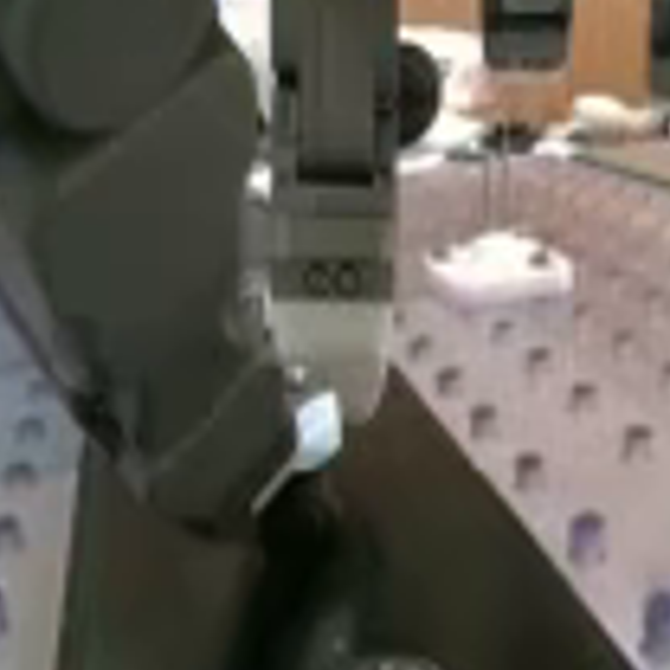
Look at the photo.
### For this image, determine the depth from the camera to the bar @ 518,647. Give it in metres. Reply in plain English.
I'd say 0.110 m.

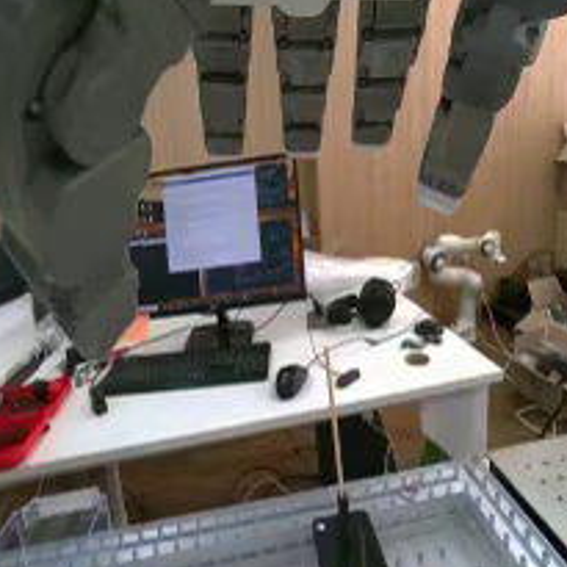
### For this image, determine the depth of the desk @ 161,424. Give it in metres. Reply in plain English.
I'd say 0.801 m.

